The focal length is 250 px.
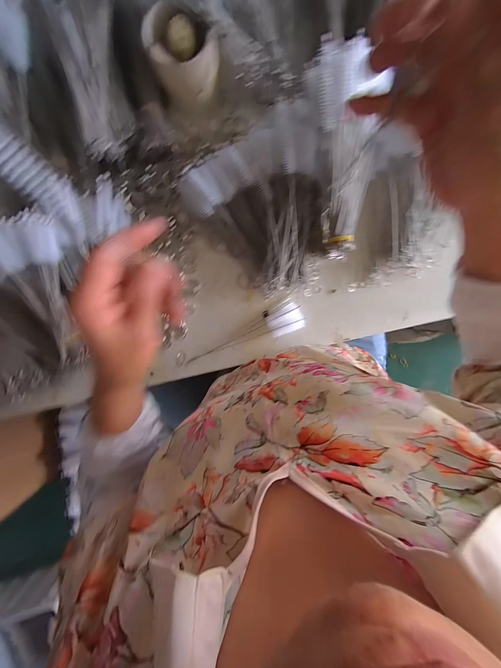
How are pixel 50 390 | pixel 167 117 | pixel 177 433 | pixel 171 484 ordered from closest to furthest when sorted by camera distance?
pixel 171 484 → pixel 177 433 → pixel 167 117 → pixel 50 390

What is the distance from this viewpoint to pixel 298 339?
395 millimetres

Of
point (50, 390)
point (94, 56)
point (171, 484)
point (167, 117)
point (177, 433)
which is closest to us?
point (171, 484)

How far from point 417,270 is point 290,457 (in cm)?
33.5

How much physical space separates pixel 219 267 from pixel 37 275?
0.837 ft

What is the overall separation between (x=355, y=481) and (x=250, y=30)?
0.490 metres

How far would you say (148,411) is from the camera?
0.285 m

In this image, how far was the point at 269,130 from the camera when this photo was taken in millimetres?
310

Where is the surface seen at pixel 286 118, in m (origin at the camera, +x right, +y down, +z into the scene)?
(0.043, -0.261, 0.300)

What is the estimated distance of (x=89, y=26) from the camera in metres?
0.287

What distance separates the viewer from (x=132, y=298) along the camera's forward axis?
179mm

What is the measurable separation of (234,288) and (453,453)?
31.2 centimetres

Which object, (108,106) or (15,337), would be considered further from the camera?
(15,337)

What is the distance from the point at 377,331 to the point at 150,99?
47.3 cm

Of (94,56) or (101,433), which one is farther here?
(94,56)

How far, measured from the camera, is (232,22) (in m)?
0.296

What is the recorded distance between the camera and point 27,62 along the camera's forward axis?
298 mm

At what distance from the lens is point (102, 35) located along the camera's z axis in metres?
0.294

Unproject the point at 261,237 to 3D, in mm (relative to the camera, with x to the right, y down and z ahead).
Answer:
(16, -140, 357)

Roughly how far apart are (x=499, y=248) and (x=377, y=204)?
221 millimetres

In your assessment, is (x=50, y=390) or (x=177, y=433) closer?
(x=177, y=433)

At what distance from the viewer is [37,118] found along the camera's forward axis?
327mm

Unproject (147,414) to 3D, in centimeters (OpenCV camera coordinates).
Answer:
(-11.8, 9.2, 28.3)
